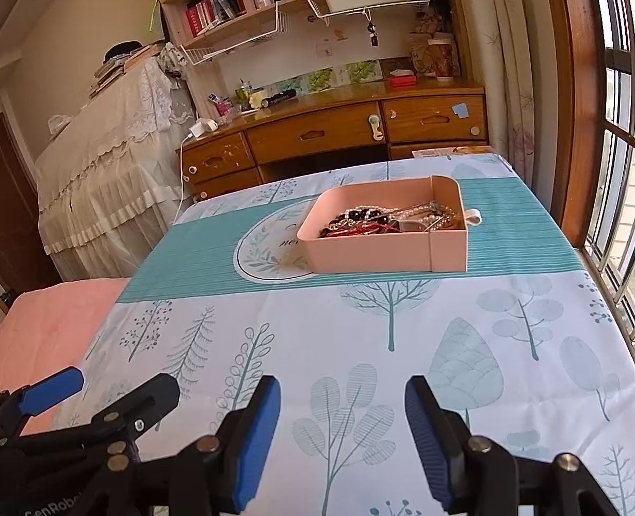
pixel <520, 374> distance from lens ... 19 centimetres
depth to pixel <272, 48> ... 133 centimetres
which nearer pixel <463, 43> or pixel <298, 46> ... pixel <463, 43>
